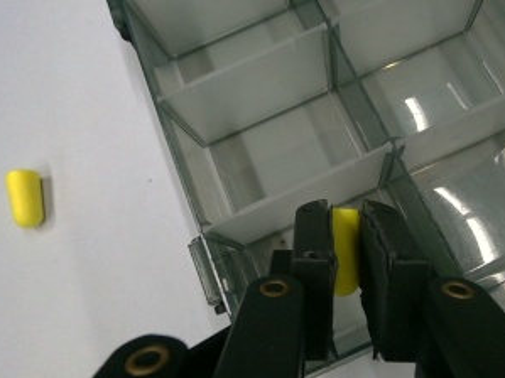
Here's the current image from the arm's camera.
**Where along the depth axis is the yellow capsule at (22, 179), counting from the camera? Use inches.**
~6.2 inches

